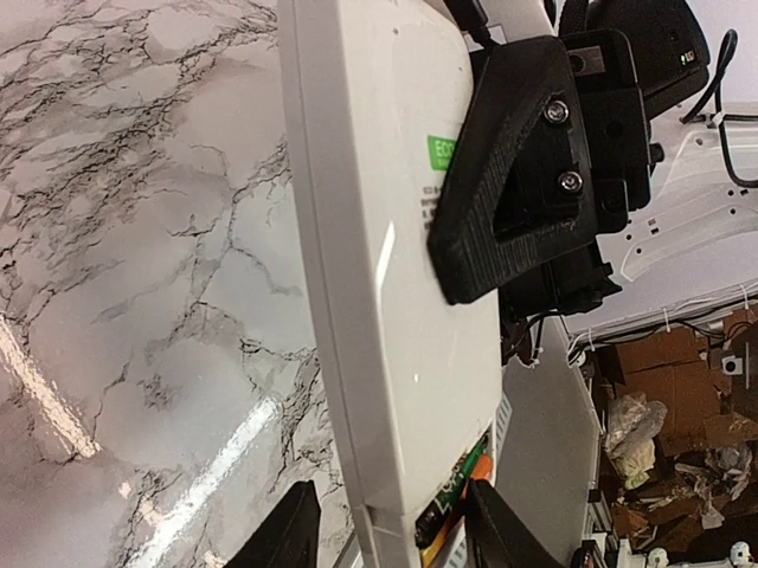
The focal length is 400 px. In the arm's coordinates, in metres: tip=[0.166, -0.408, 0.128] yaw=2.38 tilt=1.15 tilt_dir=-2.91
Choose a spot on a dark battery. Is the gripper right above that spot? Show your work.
Dark battery: pixel (460, 488)
Where the gripper would land: (390, 499)
Offset right in the picture ≈ 0.004 m
Offset up in the picture ≈ 0.003 m
Picture right, in the arm's axes = (cos(yaw), sin(yaw)) = (cos(2.38), sin(2.38)) = (-0.724, 0.690)
Picture up, in the arm's axes = (-sin(yaw), cos(yaw)) = (-0.690, -0.724)
Move = offset right · picture right + offset up · picture up = 0.004 · (-0.724, 0.690) + 0.003 · (-0.690, -0.724) = (-0.005, 0.001) m
New position = tip + move = (0.166, -0.408) + (-0.005, 0.001) = (0.161, -0.407) m
Distance to move = √((-0.005)² + 0.001²) = 0.005 m
Lined up (within 0.02 m)? 0.005 < 0.02, so yes
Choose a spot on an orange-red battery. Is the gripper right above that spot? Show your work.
Orange-red battery: pixel (441, 535)
Where the gripper would land: (390, 499)
Offset right in the picture ≈ 0.000 m
Offset up in the picture ≈ -0.008 m
Picture right, in the arm's axes = (cos(yaw), sin(yaw)) = (cos(2.38), sin(2.38)) = (-0.724, 0.690)
Picture up, in the arm's axes = (-sin(yaw), cos(yaw)) = (-0.690, -0.724)
Move = offset right · picture right + offset up · picture up = 0.000 · (-0.724, 0.690) + (-0.008) · (-0.690, -0.724) = (0.006, 0.006) m
New position = tip + move = (0.166, -0.408) + (0.006, 0.006) = (0.172, -0.402) m
Distance to move = √(0.006² + 0.006²) = 0.008 m
Lined up (within 0.02 m)? 0.008 < 0.02, so yes
